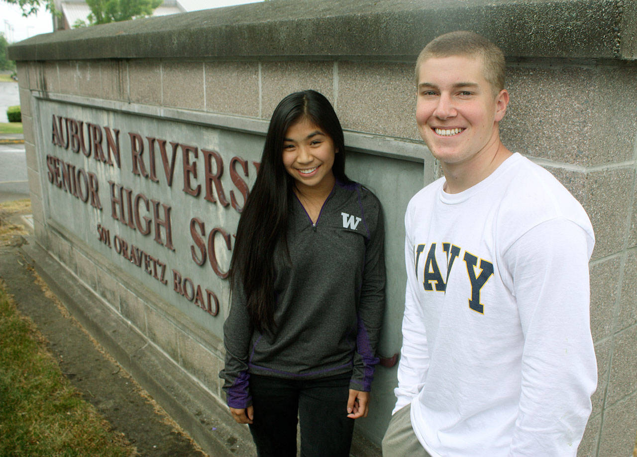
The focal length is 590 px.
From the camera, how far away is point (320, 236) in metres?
2.29

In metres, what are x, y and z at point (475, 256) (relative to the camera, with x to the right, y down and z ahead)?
(0.39, 0.07, 1.47)

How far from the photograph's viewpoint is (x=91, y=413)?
3.87 meters

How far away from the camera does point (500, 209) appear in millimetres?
1416

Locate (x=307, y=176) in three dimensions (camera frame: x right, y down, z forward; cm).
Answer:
(-4, -20, 225)

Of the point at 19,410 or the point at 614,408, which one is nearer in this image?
the point at 614,408

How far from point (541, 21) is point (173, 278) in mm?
3080

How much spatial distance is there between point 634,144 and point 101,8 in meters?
31.1

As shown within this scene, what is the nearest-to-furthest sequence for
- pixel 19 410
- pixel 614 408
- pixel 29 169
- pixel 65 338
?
pixel 614 408 → pixel 19 410 → pixel 65 338 → pixel 29 169

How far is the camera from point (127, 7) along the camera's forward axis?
28.6 meters

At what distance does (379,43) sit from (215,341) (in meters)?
2.22

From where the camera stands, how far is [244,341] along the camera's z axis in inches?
96.8

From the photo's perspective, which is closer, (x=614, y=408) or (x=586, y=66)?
(x=586, y=66)

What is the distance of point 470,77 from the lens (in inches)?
58.1

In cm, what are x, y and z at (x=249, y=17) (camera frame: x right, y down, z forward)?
(-35, -106, 297)

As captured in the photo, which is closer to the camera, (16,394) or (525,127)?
(525,127)

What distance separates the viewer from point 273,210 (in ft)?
7.50

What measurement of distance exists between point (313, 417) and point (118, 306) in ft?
9.87

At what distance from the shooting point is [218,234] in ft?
11.4

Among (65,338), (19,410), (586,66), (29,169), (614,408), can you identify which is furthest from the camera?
(29,169)

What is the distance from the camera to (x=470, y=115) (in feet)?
4.91

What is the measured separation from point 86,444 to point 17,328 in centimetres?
200

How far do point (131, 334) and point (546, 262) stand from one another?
3958mm
